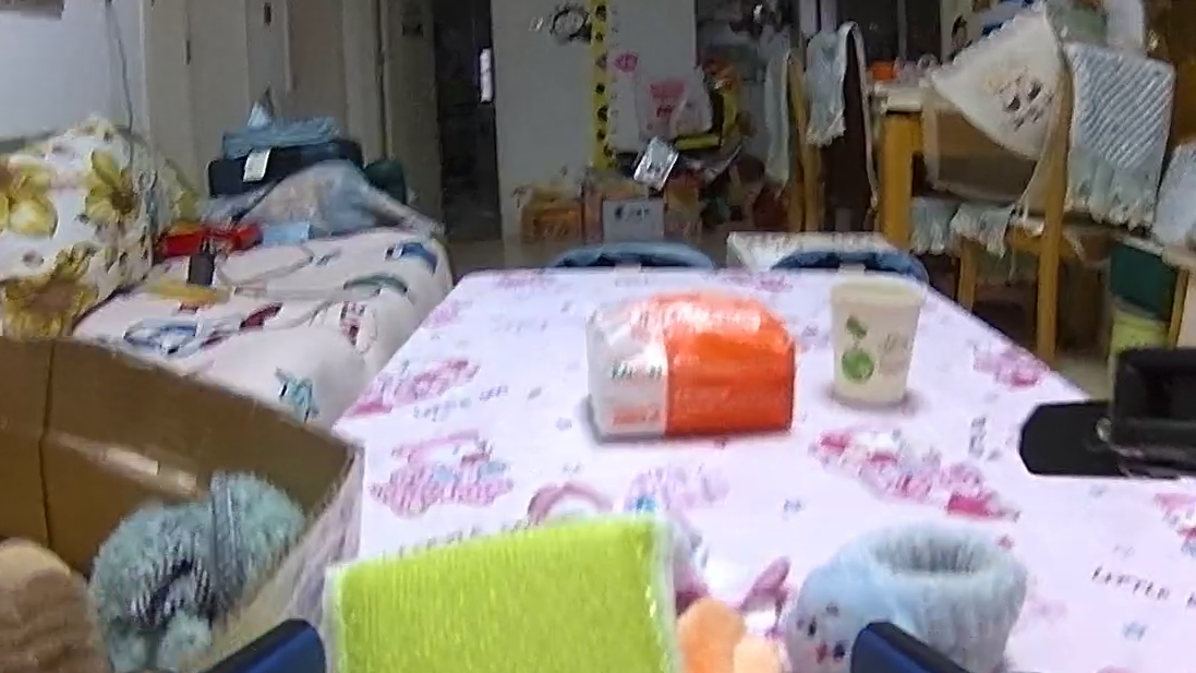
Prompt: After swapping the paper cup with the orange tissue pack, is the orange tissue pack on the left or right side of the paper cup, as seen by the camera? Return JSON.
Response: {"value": "right"}

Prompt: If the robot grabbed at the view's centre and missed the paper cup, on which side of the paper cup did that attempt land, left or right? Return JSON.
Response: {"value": "left"}

